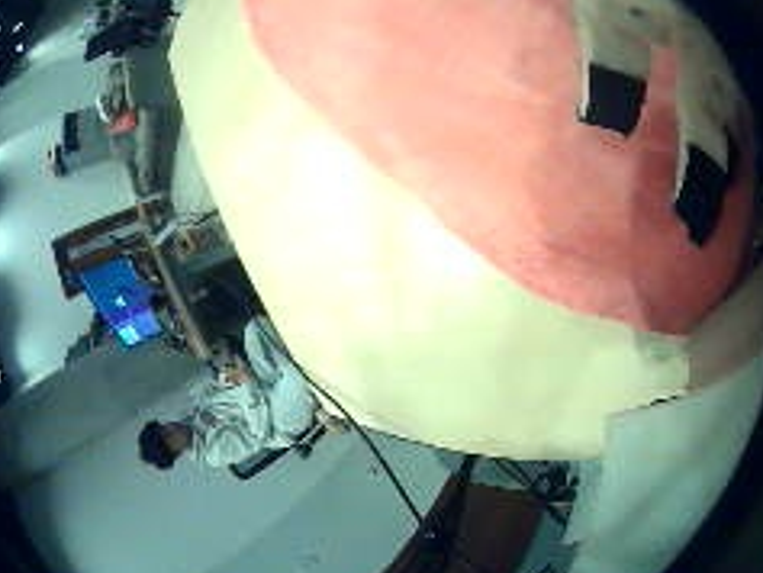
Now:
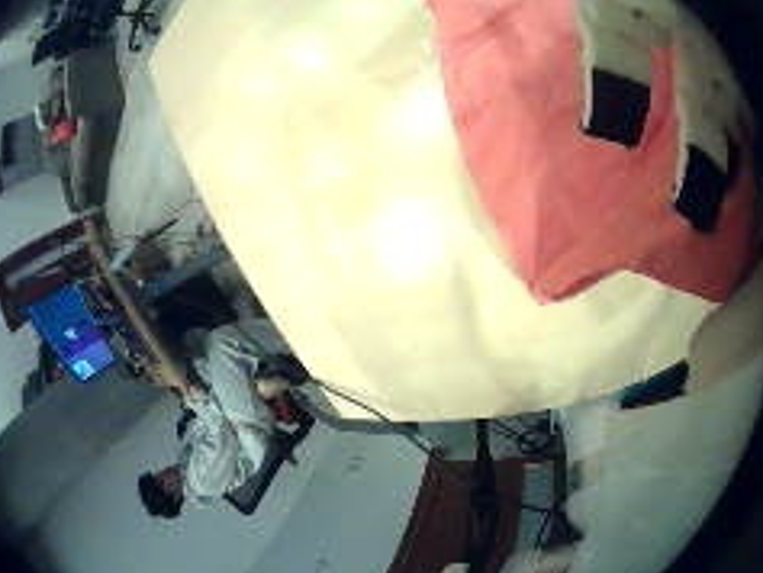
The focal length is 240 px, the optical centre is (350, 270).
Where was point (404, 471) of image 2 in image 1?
[419, 484]
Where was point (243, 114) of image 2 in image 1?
[220, 85]
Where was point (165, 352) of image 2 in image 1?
[196, 325]
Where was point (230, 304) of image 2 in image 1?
hidden
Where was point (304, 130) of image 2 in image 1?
[257, 86]
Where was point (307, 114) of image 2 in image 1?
[258, 70]
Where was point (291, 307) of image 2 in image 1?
[266, 279]
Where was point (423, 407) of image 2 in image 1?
[398, 420]
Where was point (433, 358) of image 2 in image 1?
[400, 360]
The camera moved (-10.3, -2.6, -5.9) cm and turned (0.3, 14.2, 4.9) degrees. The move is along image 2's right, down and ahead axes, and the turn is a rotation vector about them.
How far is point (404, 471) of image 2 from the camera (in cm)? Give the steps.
Match in image 1: (419, 484)
Lens distortion: too large to triangulate
Depth by eye ≈ 125.0 cm
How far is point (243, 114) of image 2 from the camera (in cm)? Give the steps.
Match in image 1: (220, 85)
Lens distortion: too large to triangulate
Depth by eye ≈ 23.6 cm
